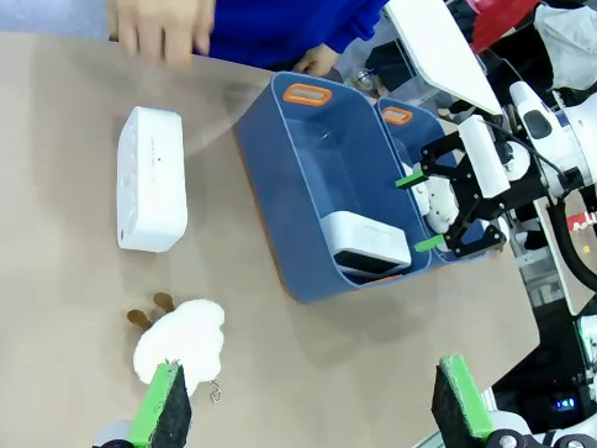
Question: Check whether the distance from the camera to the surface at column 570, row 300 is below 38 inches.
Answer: No

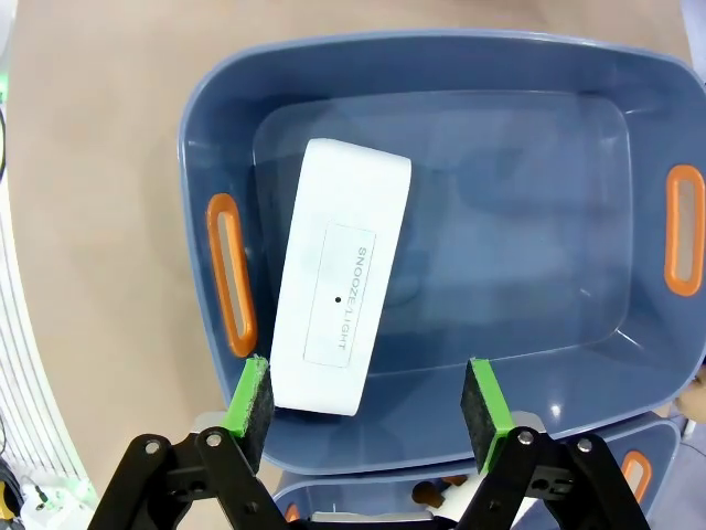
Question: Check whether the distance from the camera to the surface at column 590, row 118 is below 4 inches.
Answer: No

